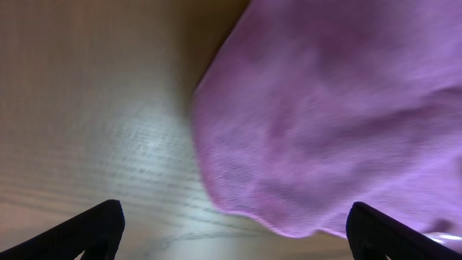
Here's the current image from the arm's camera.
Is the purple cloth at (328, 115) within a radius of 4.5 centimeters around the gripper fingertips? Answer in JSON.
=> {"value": false}
